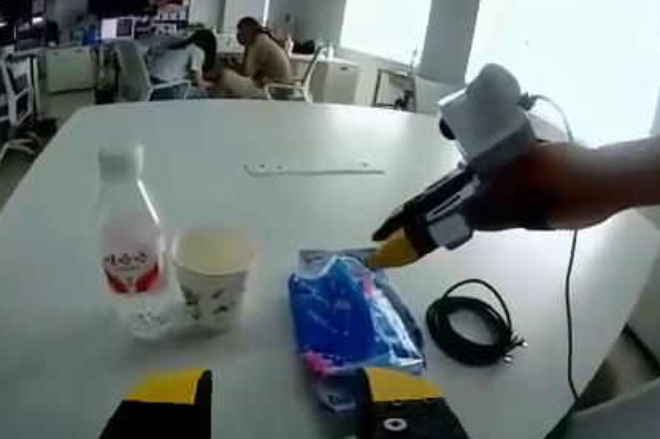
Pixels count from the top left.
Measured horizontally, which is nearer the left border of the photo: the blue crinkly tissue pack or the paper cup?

The paper cup.

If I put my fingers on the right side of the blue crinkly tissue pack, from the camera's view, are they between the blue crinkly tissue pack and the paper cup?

No.

